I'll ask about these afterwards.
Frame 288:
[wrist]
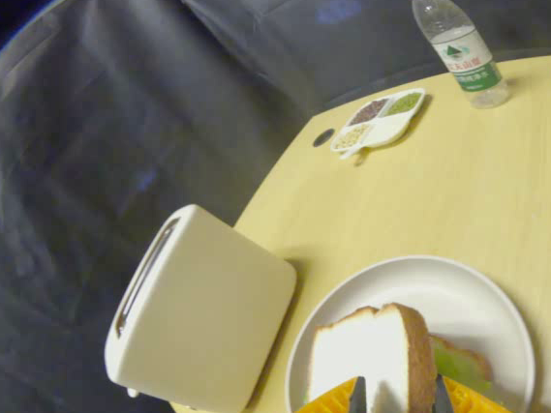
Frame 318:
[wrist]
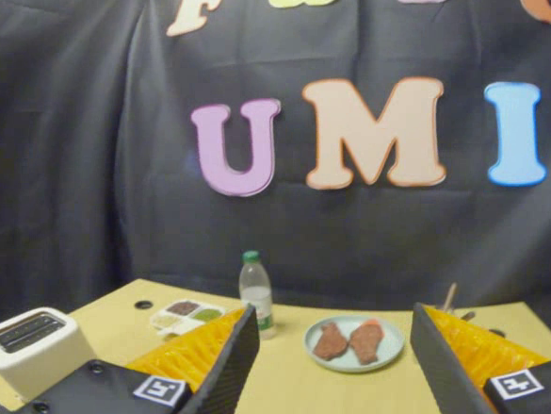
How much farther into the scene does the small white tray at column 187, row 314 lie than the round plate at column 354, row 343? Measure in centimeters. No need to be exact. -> 15
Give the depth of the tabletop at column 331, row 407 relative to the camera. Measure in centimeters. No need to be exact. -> 39
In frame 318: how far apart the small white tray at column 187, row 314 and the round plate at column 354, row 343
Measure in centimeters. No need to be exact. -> 39
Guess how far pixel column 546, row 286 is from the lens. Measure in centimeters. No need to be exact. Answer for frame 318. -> 59
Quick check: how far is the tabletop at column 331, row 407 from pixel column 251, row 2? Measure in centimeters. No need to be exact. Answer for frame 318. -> 118
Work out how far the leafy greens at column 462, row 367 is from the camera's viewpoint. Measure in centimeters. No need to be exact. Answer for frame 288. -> 13
